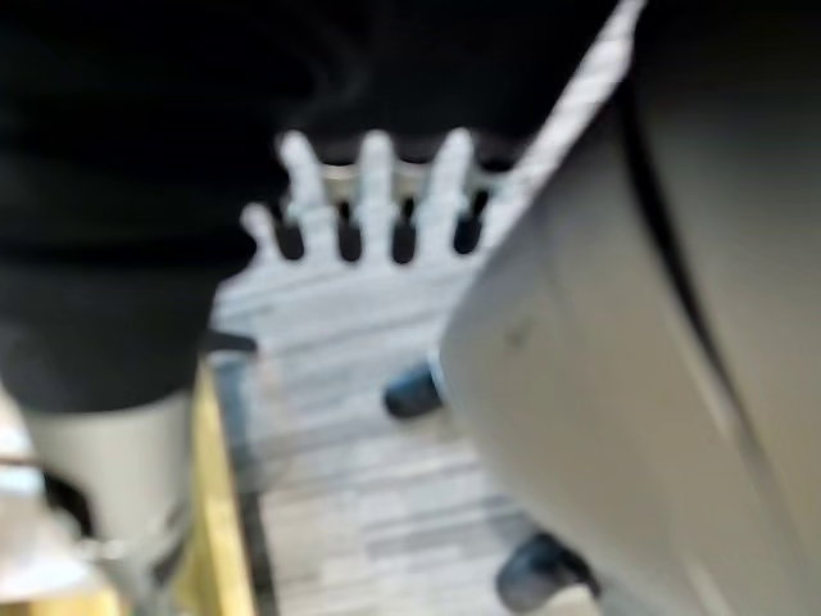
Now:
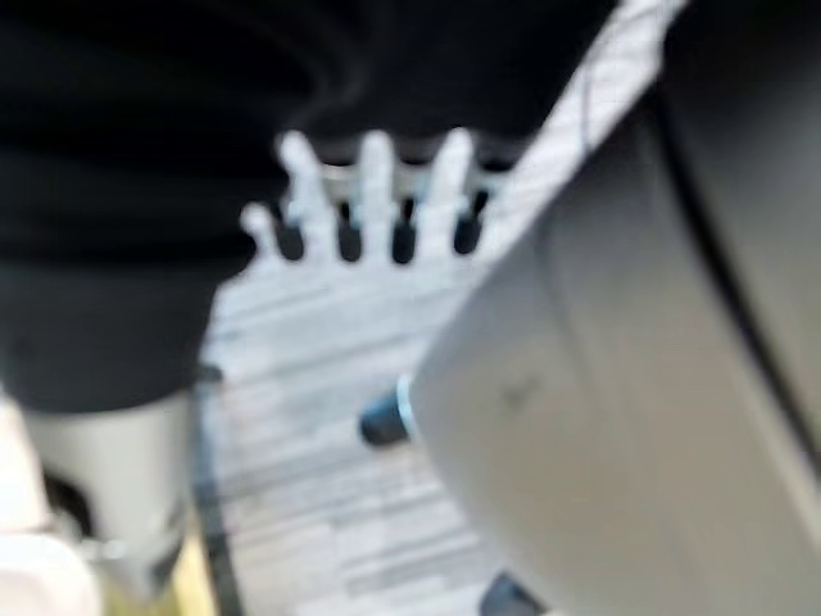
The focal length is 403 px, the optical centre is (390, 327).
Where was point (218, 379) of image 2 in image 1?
[253, 349]
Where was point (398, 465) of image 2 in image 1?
[421, 436]
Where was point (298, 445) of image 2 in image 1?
[325, 415]
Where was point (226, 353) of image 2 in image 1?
[260, 325]
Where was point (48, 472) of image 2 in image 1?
on the gripper
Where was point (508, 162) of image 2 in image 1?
on the gripper
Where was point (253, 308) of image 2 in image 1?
[286, 283]
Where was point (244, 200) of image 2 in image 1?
on the gripper
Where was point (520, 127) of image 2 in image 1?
on the gripper
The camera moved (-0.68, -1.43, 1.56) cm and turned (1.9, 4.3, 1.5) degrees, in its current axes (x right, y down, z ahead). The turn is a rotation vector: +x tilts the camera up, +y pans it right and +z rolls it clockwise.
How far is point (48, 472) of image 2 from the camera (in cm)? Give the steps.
Same point in image 1: it moves with the camera, so can't triangulate
Depth by eye: about 8.3 cm
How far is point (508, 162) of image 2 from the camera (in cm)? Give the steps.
Same point in image 1: it moves with the camera, so can't triangulate
Depth by eye: about 10.9 cm
